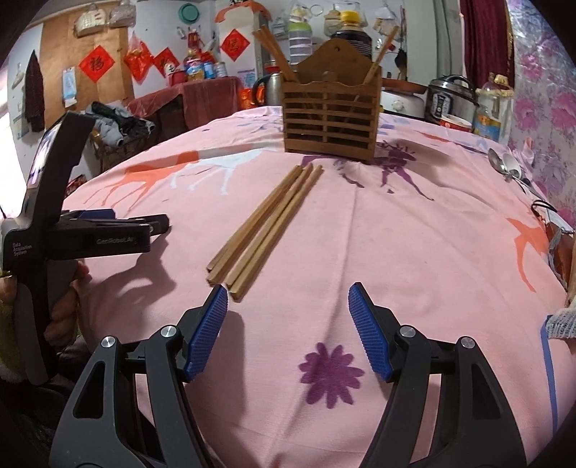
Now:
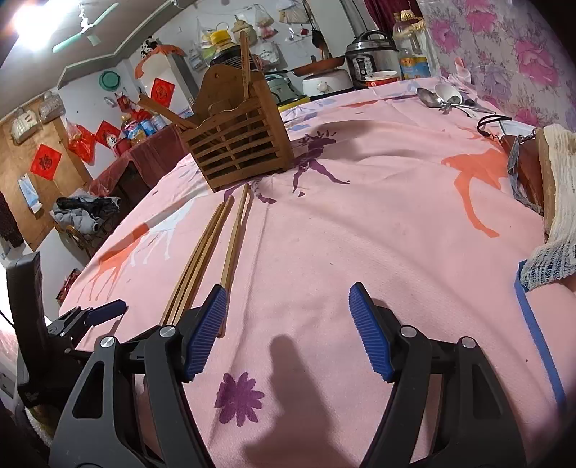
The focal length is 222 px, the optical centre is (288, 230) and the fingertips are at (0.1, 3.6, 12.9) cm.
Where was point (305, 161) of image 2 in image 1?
[389, 164]
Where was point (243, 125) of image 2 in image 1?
[348, 104]
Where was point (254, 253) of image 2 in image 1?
[347, 226]
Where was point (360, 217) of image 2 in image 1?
[444, 232]
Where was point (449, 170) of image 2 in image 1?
[513, 228]
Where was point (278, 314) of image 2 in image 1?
[376, 292]
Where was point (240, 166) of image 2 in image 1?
[327, 139]
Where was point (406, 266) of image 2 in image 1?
[489, 285]
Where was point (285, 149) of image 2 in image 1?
[373, 145]
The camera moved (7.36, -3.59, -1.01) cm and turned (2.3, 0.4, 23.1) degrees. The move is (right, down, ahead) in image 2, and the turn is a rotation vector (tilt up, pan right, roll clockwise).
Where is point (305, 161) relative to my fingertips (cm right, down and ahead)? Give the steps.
In image 1: (389, 164)
Lens distortion: too large to triangulate
Estimated depth ≈ 30.3 cm
Right of the camera ≈ 2.4 cm
Down from the camera ≈ -9.8 cm
Offset = (right, down, depth) - fingertips = (2.4, -9.8, 30.3) - (0.1, 3.6, 12.9) = (2.3, -13.4, 17.4) cm
Between the fingers? no
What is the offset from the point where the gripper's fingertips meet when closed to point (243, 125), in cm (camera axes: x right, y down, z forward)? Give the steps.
In image 1: (348, 104)
Lens distortion: too large to triangulate
Estimated depth ≈ 27.8 cm
Right of the camera ≈ -6.1 cm
Down from the camera ≈ -14.5 cm
Offset = (right, down, depth) - fingertips = (-6.1, -14.5, 27.8) - (0.1, 3.6, 12.9) = (-6.2, -18.1, 14.9) cm
Between the fingers? no
